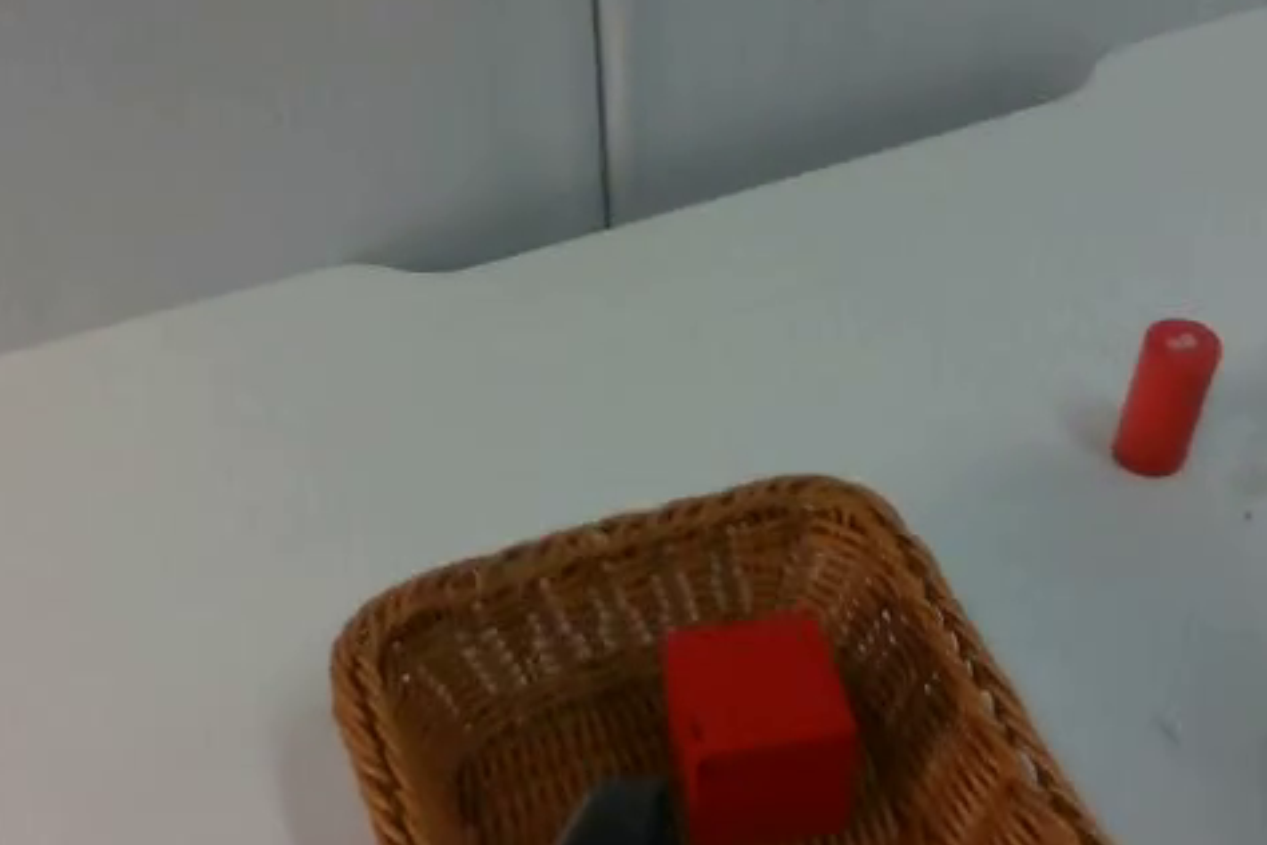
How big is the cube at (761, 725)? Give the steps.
Physical span ≈ 6.6 cm
Opposite edges: (744, 624), (781, 841)
Span in the image = √((781 - 744)² + (841 - 624)²) = 220 px
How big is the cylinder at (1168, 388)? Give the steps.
Physical span ≈ 6.5 cm
Opposite edges: (1140, 474), (1190, 322)
Span in the image = √((1190 - 1140)² + (474 - 322)²) = 160 px
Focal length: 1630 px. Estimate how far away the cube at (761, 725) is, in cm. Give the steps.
Depth = focal length × physical span / span in the image = 1630 × 6.6 / 220 = 48.9 cm
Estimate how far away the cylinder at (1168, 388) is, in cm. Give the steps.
Depth = focal length × physical span / span in the image = 1630 × 6.5 / 160 = 66.2 cm
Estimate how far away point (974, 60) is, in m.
0.853
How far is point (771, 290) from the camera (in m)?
0.736
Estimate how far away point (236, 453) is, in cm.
65.7
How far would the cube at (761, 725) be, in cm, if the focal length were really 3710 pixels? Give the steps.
Depth = focal length × physical span / span in the image = 3710 × 6.6 / 220 = 111.3 cm
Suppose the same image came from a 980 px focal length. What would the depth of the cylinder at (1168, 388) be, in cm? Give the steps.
Depth = focal length × physical span / span in the image = 980 × 6.5 / 160 = 39.8 cm
